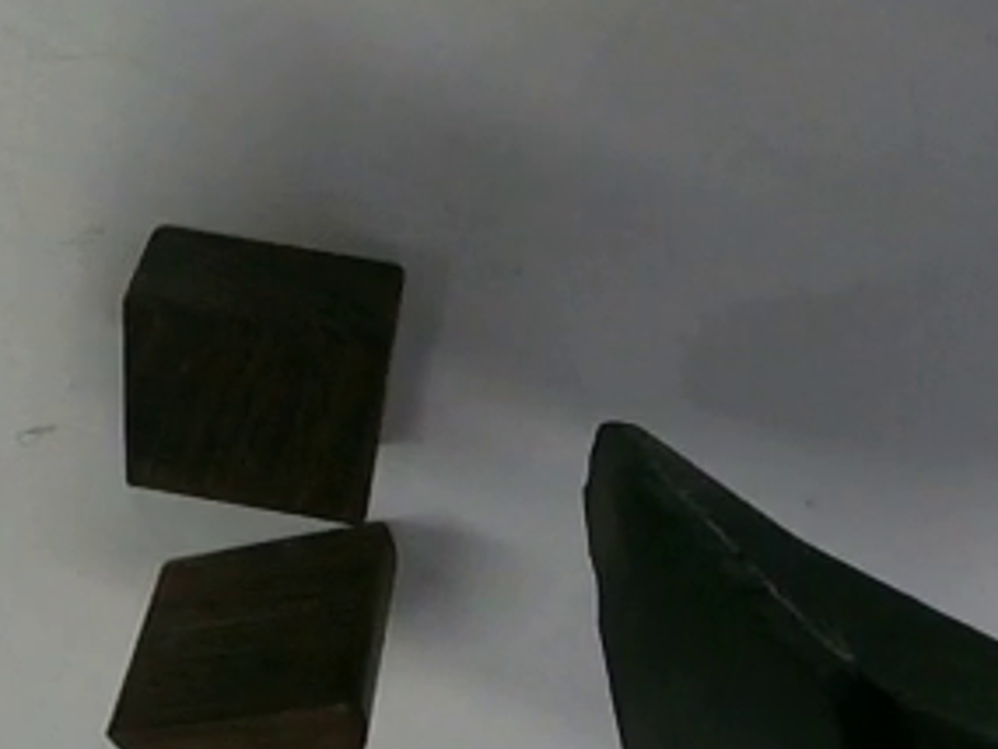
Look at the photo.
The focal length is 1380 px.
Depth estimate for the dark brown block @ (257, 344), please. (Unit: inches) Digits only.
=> 6.0
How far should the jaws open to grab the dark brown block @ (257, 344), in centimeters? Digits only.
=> 2.9
